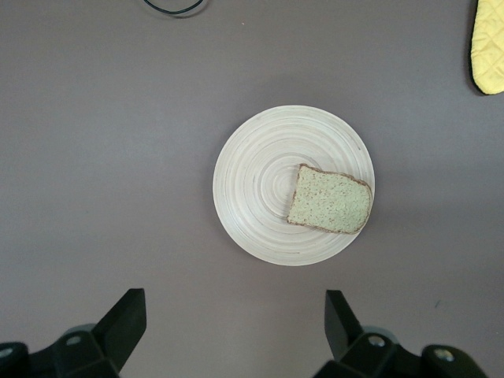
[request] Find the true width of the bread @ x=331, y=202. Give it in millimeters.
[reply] Around 141 millimeters across.
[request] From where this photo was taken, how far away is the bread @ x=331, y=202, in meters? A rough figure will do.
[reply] 0.57 meters, roughly.
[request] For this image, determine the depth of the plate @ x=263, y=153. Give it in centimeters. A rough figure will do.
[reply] Estimated at 59 centimeters.
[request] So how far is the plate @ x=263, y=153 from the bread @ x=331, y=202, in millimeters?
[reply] About 158 millimeters, straight-line.
